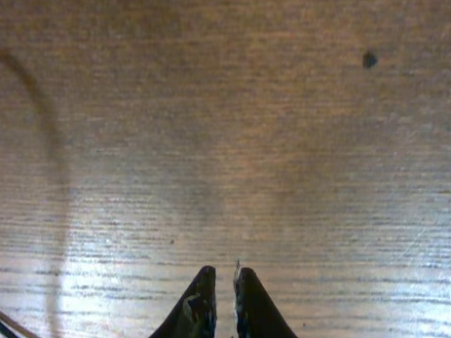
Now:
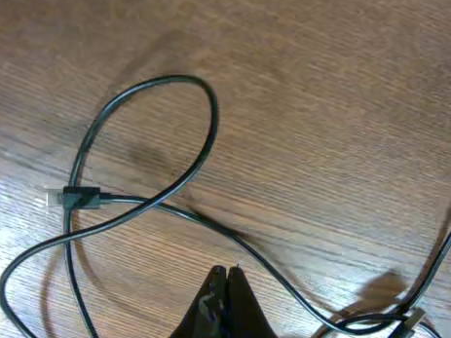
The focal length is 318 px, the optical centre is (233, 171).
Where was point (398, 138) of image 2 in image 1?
[107, 117]
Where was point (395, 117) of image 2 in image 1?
[86, 89]
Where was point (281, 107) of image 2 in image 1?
out of view
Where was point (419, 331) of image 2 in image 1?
out of view
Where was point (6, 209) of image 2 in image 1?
out of view
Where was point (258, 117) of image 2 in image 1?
out of view
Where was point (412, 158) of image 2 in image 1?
[139, 136]
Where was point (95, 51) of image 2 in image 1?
out of view
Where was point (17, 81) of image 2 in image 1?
out of view
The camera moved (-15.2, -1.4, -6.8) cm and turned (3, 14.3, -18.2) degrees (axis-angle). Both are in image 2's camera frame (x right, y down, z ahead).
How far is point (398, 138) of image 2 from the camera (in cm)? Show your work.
Match in image 1: (107, 117)
Lens distortion: small
With the camera's turn undone = (107, 117) rotated by (-3, -14.3, 18.2) degrees = (32, 73)
Shift in x = 32 - 398 = -366 px
Pixels from centre = 32 - 233 = -201 px
Depth = (focal length * move right - pixels from centre * move ahead) / shift = (318 * (-15.2) - (-201) * (-6.8)) / (-366) = (-4833.6 - 1366.8) / (-366) = -6200.4 / (-366) = 16.9 cm
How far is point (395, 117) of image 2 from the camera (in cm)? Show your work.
Match in image 1: (86, 89)
Lens distortion: small
With the camera's turn undone = (86, 89) rotated by (-3, -14.3, 18.2) degrees = (18, 35)
Shift in x = 18 - 395 = -377 px
Pixels from centre = 18 - 233 = -215 px
Depth = (focal length * move right - pixels from centre * move ahead) / shift = (318 * (-15.2) - (-215) * (-6.8)) / (-377) = (-4833.6 - 1462) / (-377) = -6295.6 / (-377) = 16.7 cm
